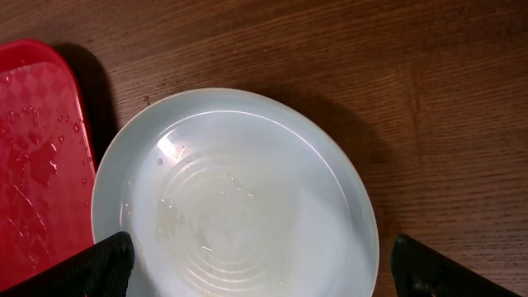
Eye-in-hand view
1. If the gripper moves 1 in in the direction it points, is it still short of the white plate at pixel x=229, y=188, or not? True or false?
true
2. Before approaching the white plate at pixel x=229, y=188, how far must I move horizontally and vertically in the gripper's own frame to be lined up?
left 0.9 in, down 1.1 in
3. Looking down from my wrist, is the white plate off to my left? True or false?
true
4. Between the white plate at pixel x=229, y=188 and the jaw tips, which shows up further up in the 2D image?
the white plate at pixel x=229, y=188
